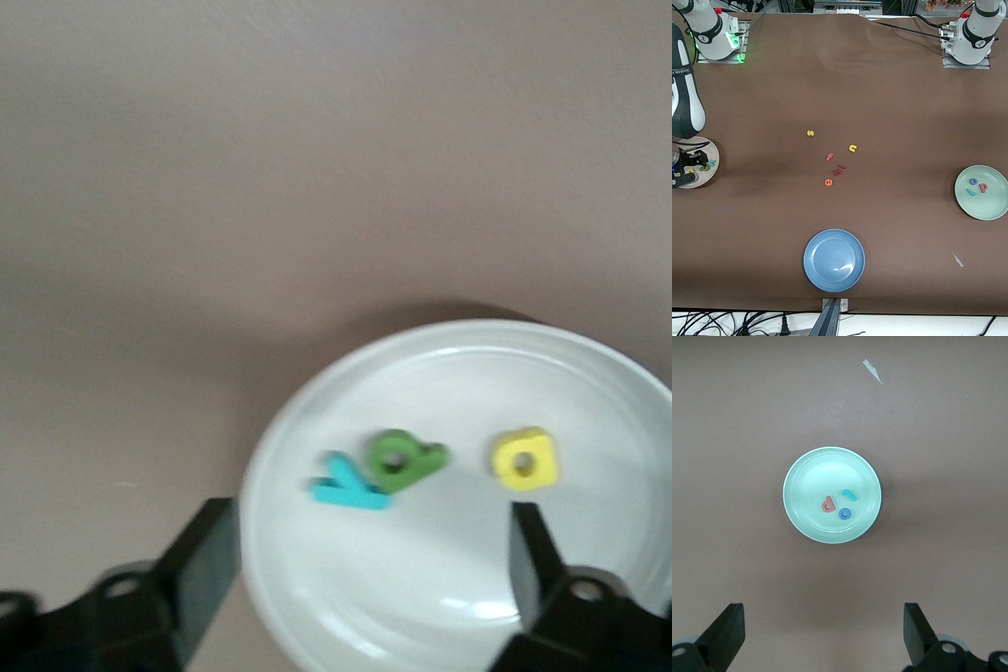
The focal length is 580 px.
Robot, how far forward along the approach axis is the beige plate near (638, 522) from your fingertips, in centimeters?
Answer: 8.2 cm along the approach axis.
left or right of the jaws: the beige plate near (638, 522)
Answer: Pretty sure it's right.
